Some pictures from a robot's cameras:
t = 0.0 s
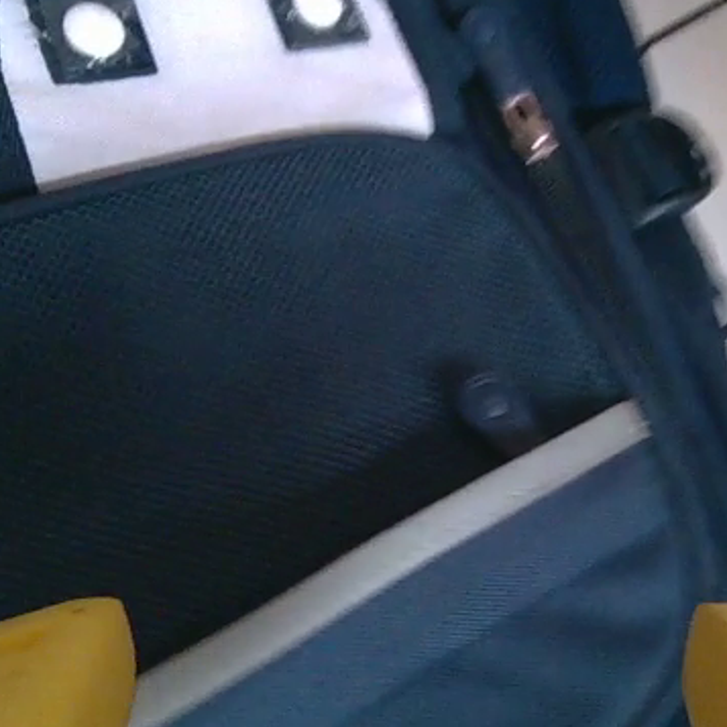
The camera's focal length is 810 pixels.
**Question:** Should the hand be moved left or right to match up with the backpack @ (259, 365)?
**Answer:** To center on the backpack @ (259, 365), the arm must translate left.

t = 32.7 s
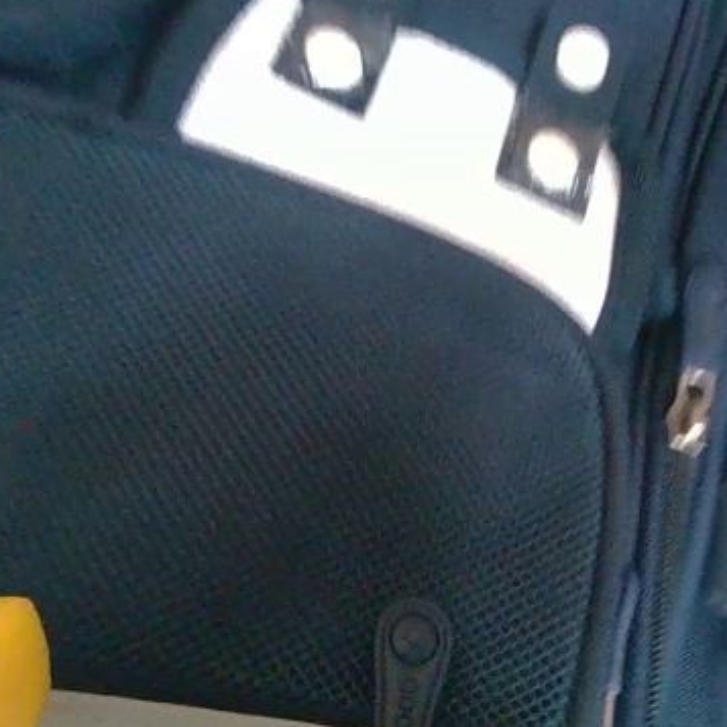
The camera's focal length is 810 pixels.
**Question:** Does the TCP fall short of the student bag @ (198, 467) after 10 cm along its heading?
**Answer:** no

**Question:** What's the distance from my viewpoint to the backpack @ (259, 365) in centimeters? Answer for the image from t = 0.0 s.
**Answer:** The backpack @ (259, 365) lies at roughly 16.9 cm from the camera.

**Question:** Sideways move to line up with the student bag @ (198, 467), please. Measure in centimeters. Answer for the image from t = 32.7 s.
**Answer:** The lateral shift required before the jaws line up with the student bag @ (198, 467) is 3.6 cm to the left.

